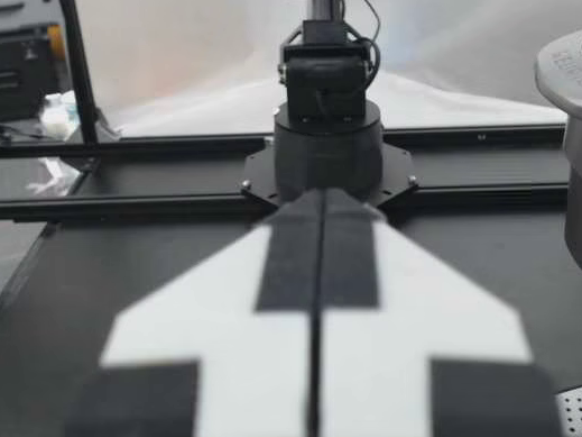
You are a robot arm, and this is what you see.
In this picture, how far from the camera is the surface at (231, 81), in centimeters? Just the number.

100.4

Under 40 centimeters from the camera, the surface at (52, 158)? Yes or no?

no

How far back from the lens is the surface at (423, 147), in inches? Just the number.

37.0

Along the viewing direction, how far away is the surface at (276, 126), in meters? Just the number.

0.785

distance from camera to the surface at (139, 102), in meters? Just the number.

1.009

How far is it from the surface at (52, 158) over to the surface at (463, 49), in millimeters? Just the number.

583

